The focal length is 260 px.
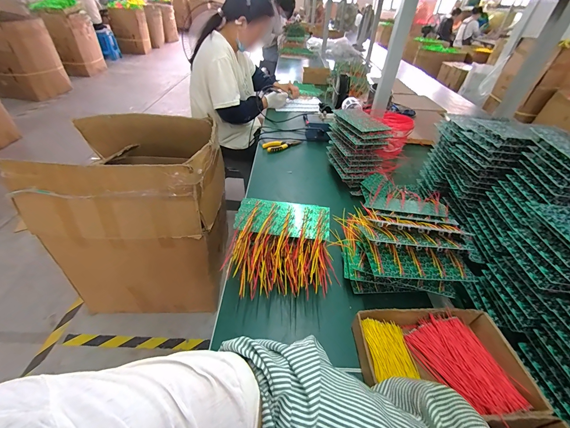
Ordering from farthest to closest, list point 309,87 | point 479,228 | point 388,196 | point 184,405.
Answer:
point 309,87 → point 388,196 → point 479,228 → point 184,405

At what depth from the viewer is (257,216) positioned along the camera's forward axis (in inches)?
21.27

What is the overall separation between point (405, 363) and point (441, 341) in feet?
0.250

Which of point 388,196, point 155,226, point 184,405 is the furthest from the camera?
point 155,226

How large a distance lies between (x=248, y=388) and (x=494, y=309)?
1.543ft

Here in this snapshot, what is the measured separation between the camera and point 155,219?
86.4 centimetres

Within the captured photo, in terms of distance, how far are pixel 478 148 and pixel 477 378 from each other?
42.9 cm

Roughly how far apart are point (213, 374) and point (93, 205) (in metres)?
0.816

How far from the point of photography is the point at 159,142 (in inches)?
47.88

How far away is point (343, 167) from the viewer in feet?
2.588

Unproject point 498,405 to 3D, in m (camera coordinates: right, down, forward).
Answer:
(0.295, 0.264, 0.361)

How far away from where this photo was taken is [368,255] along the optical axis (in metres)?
0.475

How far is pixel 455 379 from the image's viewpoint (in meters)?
0.393

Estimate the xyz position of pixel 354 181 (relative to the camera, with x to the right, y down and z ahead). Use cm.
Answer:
(20.6, -9.7, 77.4)

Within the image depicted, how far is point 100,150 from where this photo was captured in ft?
3.907

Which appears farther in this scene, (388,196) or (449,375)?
(388,196)

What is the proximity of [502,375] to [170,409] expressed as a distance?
0.489 m

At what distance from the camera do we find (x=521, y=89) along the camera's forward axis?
3.059 feet

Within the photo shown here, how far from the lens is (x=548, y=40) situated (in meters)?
0.833

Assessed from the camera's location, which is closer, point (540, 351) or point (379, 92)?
point (540, 351)

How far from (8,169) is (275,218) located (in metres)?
0.855

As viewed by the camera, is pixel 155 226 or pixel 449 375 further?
pixel 155 226

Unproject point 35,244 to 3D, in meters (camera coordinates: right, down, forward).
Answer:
(-1.421, 0.173, 1.497)
